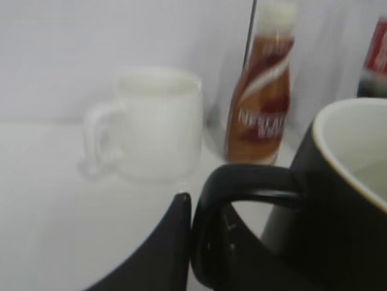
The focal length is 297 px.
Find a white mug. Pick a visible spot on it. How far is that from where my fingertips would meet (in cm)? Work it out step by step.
Where the fingertips would meet: at (199, 214), depth ≈ 12.0 cm
White mug: at (151, 124), depth ≈ 24.1 cm
Ahead = object depth - fingertip depth = 24.1 - 12.0 = 12.1 cm
Right of the fingertips ≈ -3.6 cm
Down from the fingertips ≈ -4.1 cm
Total distance = √(ahead² + right² + down²) = √(12.1² + (-3.6)² + (-4.1)²) = 13.3 cm
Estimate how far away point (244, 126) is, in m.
0.280
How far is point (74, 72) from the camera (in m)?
0.336
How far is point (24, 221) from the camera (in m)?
0.216
